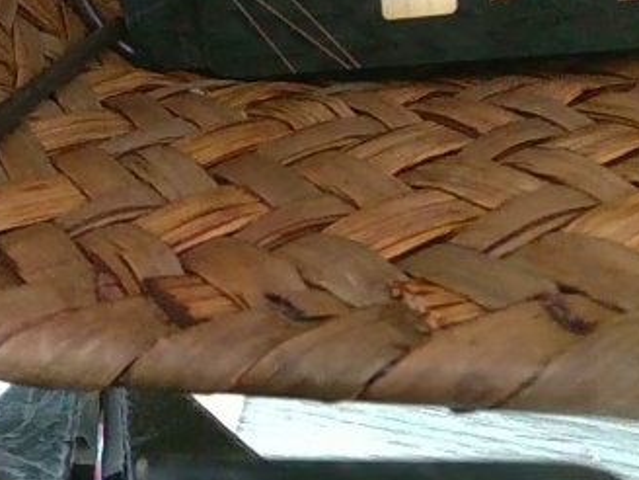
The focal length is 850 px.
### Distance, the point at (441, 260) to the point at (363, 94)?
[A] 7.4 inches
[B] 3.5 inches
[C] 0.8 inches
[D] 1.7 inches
D

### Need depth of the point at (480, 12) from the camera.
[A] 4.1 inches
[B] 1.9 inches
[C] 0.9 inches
A

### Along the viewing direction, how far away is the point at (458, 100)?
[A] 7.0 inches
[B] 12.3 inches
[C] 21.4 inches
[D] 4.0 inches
D

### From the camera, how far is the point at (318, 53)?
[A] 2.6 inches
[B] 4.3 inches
B

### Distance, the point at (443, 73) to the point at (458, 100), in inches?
0.5 inches.

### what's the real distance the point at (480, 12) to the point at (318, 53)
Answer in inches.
0.8 inches.

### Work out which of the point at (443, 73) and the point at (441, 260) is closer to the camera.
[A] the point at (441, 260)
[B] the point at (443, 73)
A

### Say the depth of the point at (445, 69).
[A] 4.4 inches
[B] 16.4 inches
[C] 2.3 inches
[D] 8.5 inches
A

